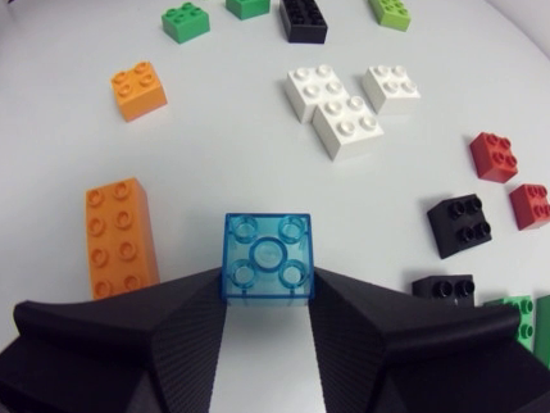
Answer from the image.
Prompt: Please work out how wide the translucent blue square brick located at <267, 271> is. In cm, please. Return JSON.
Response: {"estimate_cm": 3.3}

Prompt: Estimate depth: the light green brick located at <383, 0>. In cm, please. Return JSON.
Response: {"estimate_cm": 24.0}

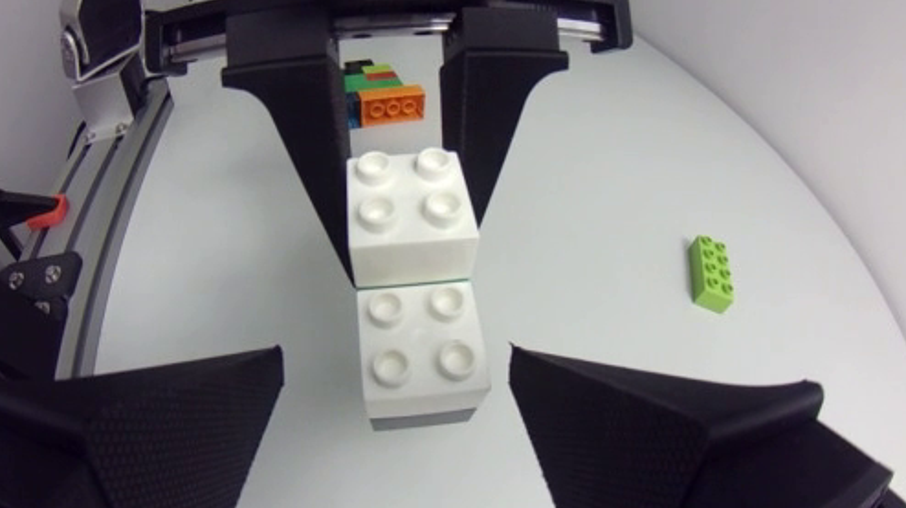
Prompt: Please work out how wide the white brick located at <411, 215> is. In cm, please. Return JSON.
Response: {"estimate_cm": 3.1}

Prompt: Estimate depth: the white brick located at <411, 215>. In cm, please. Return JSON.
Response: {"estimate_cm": 10.3}

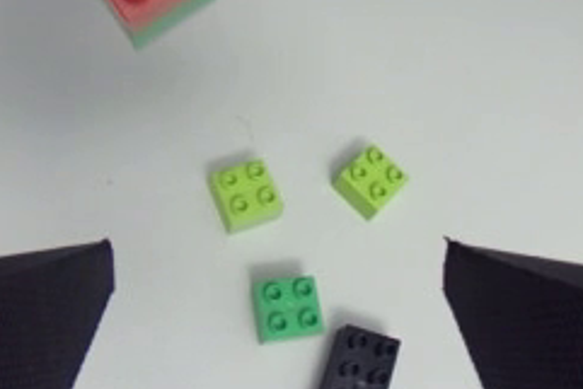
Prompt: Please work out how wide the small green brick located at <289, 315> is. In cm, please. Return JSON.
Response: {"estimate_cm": 3.2}

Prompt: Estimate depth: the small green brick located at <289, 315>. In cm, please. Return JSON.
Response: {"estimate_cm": 26.6}

